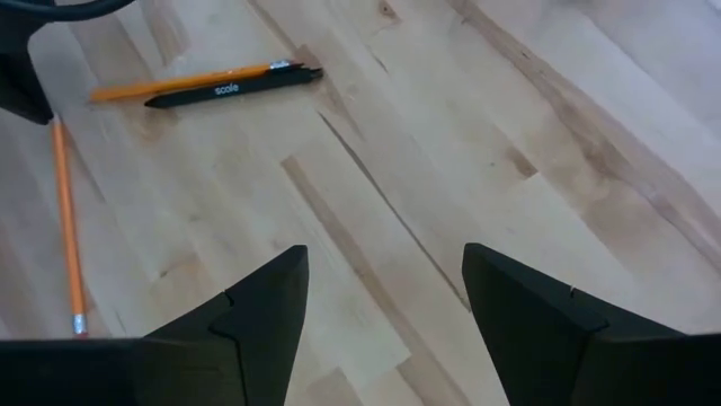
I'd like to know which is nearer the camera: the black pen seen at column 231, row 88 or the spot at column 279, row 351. the spot at column 279, row 351
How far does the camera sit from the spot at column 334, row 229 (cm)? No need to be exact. approximately 24cm
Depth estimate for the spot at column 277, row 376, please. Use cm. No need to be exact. approximately 8cm
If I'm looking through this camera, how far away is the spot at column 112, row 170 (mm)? approximately 286mm
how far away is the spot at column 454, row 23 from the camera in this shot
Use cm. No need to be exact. approximately 25cm
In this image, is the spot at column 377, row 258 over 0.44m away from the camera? no
